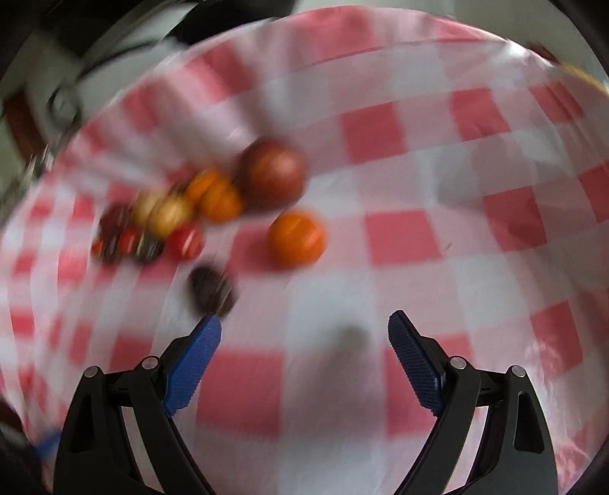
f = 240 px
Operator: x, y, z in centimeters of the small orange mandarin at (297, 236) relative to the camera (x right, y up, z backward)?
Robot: [-0.5, 1.0, -14.4]
